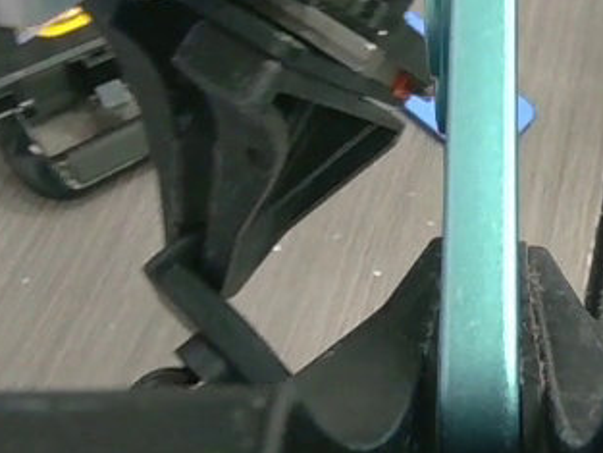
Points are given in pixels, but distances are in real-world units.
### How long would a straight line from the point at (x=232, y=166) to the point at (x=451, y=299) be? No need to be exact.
About 0.15 metres

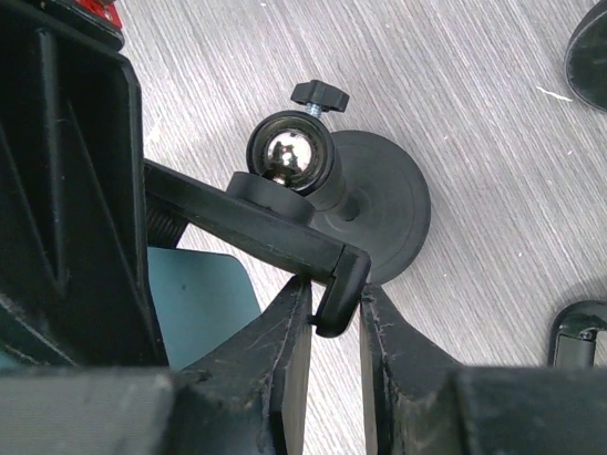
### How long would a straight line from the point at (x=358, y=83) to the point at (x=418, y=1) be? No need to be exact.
About 0.07 metres

